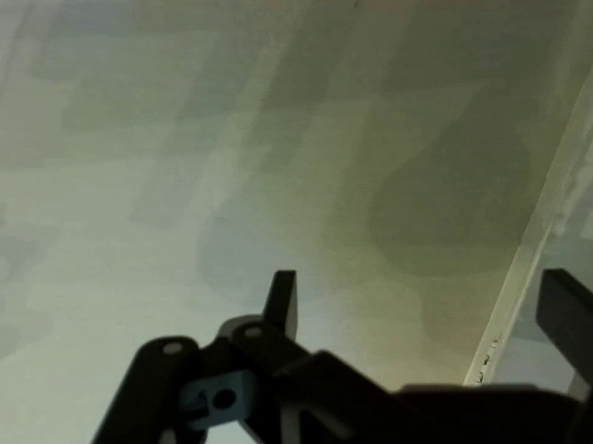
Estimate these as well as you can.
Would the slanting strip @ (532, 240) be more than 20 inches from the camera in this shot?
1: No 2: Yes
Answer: 2
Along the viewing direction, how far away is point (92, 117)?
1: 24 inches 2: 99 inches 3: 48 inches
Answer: 1
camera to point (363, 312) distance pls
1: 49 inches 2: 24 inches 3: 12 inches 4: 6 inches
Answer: 2
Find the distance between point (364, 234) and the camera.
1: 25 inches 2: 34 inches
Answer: 1
